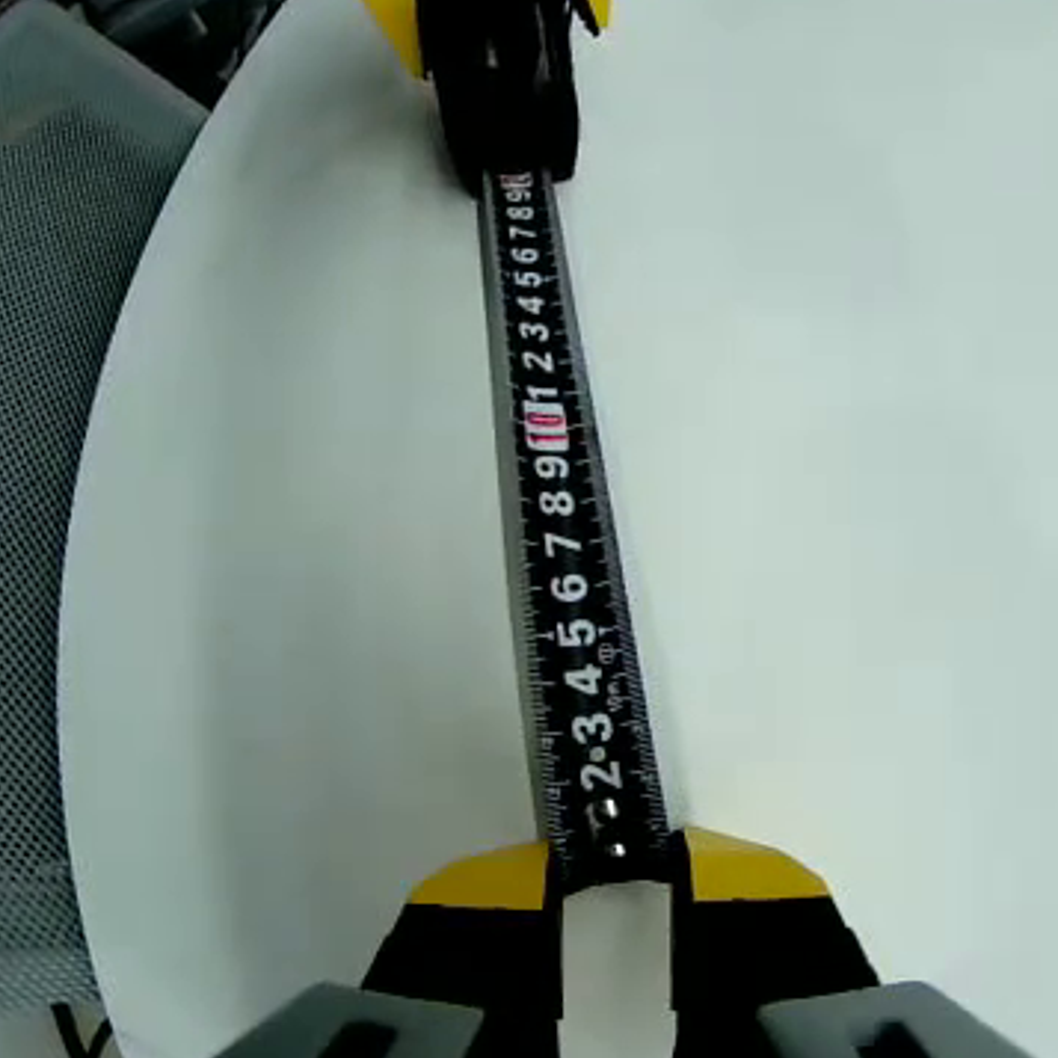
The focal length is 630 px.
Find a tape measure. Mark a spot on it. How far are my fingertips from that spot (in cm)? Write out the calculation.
Where the fingertips would meet: pixel (638, 833), depth ≈ 12.5 cm
Tape measure: pixel (585, 694), depth ≈ 12.4 cm
Ahead = object depth - fingertip depth = 12.4 - 12.5 = -0.1 cm
Right of the fingertips ≈ -1.1 cm
Down from the fingertips ≈ -3.2 cm
Distance = √(ahead² + right² + down²) = √((-0.1)² + (-1.1)² + (-3.2)²) = 3.4 cm
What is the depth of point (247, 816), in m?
0.127
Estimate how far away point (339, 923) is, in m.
0.119
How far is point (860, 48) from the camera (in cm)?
21.9
